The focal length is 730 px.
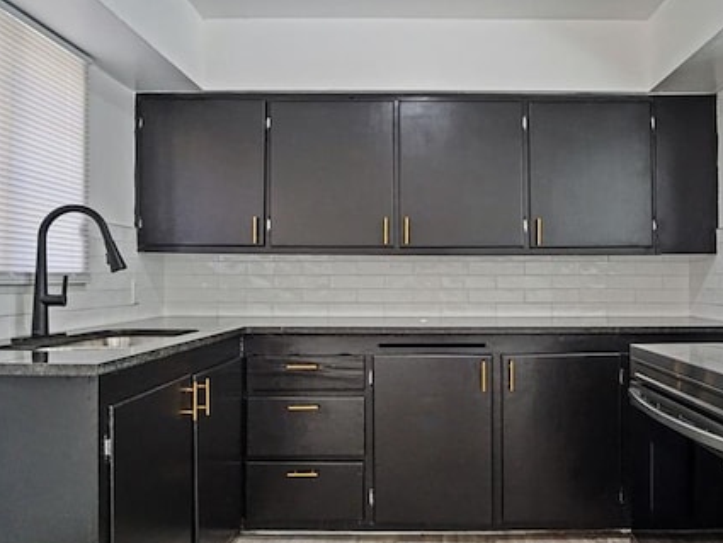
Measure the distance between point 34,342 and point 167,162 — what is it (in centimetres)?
145

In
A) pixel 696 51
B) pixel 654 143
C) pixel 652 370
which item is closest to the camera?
pixel 652 370

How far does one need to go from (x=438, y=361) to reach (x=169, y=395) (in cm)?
125

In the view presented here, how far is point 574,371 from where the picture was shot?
3125 mm

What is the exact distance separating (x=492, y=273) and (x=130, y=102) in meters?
1.98

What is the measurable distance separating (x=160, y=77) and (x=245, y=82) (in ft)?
1.36

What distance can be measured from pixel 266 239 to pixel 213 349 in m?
0.89

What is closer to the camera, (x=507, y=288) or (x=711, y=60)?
(x=711, y=60)

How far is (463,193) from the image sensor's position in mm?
3511

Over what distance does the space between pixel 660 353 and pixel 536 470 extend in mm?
1217

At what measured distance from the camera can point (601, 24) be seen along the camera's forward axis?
3503 mm

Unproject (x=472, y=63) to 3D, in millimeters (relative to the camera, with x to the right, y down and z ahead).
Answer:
(544, -1017, 3554)

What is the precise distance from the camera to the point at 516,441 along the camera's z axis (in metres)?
3.14

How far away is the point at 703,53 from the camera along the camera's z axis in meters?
2.85

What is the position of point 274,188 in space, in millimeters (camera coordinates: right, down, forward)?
(-415, -404, 3603)

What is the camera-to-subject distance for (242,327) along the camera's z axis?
3.23 metres

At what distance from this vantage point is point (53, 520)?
1.85 metres

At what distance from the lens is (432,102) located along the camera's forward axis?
3541 millimetres

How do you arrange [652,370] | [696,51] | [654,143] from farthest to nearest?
[654,143], [696,51], [652,370]

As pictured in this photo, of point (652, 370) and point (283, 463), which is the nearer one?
point (652, 370)

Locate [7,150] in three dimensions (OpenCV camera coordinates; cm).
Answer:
(-120, -41, 261)

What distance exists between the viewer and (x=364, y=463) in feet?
10.5

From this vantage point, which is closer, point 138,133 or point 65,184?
point 65,184
